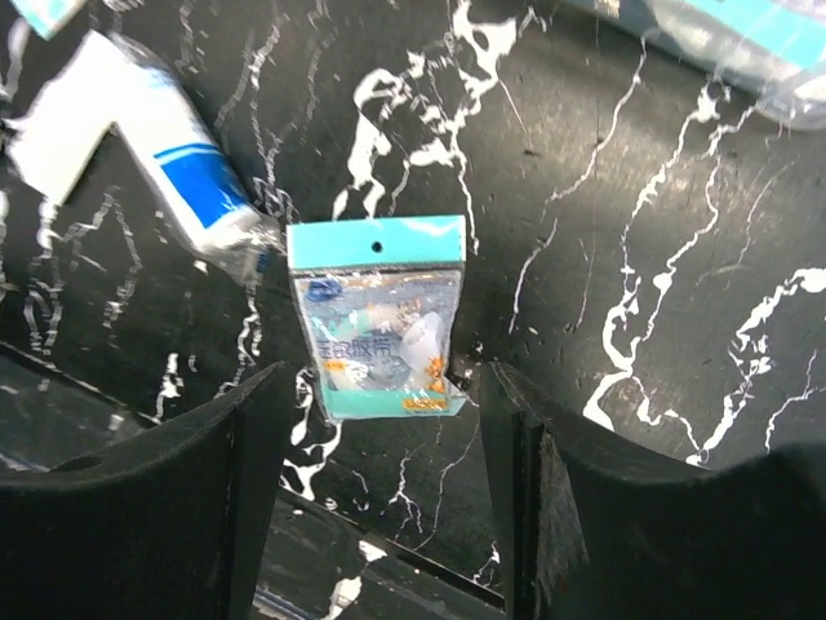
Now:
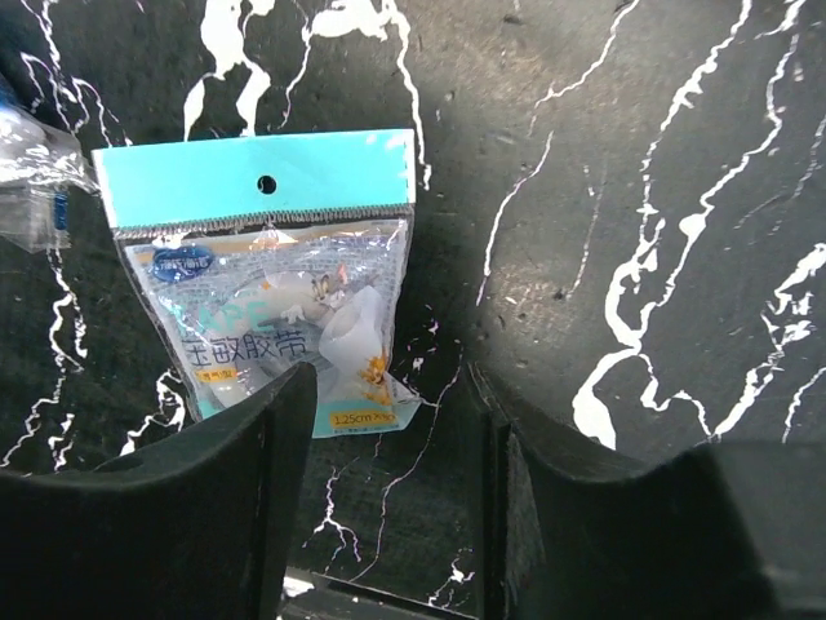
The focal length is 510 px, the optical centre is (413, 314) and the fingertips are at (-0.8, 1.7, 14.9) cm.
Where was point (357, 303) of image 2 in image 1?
[424, 321]
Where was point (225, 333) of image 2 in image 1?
[342, 338]
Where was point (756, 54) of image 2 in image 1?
[693, 170]
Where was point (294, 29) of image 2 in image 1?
[400, 161]
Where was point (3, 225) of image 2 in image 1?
[229, 268]
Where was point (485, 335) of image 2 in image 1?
[515, 355]
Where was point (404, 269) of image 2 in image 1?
[458, 303]
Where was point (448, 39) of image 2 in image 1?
[489, 165]
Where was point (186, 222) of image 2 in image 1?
[329, 267]
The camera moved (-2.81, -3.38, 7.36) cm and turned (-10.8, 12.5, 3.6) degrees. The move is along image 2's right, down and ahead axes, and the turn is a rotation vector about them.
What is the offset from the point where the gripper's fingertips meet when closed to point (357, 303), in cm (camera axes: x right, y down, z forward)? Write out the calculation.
Match in image 1: (424, 321)
Lens distortion: small
With the camera's turn undone = (424, 321) rotated by (10.8, -12.5, -3.6) degrees = (308, 226)
Disparity in y = 226 − 303 = -77 px
Pixels from centre = 226 − 314 = -88 px
Depth = (focal length × move down − pixels from centre × move ahead) ÷ disparity = (510 × (-3.38) − (-88) × 7.36) ÷ (-77) = (-1723.8 − (-647.68)) ÷ (-77) = -1076.12 ÷ (-77) = 14.0 cm
Right of the camera = (x − centre x) × depth ÷ focal length = (357 − 413) × 14.0 ÷ 510 = -1.5 cm
Down from the camera = (y − centre y) × depth ÷ focal length = (303 − 314) × 14.0 ÷ 510 = -0.3 cm
From the fingertips = (right, down, depth) − fingertips = (-1.5, -0.3, 14.0) − (-0.8, 1.7, 14.9) = (-0.7, -2.0, -0.9) cm
Between the fingers? no
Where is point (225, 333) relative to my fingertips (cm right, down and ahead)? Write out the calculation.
Match in image 1: (342, 338)
Lens distortion: small
With the camera's turn undone = (342, 338) rotated by (10.8, -12.5, -3.6) degrees = (220, 248)
Disparity in y = 248 − 333 = -85 px
Pixels from centre = 248 − 314 = -66 px
Depth = (focal length × move down − pixels from centre × move ahead) ÷ disparity = (510 × (-3.38) − (-66) × 7.36) ÷ (-85) = (-1723.8 − (-485.76)) ÷ (-85) = -1238.04 ÷ (-85) = 14.6 cm
Right of the camera = (x − centre x) × depth ÷ focal length = (225 − 413) × 14.6 ÷ 510 = -5.4 cm
Down from the camera = (y − centre y) × depth ÷ focal length = (333 − 314) × 14.6 ÷ 510 = 0.5 cm
From the fingertips = (right, down, depth) − fingertips = (-5.4, 0.5, 14.6) − (-0.8, 1.7, 14.9) = (-4.6, -1.2, -0.3) cm
Between the fingers? maybe
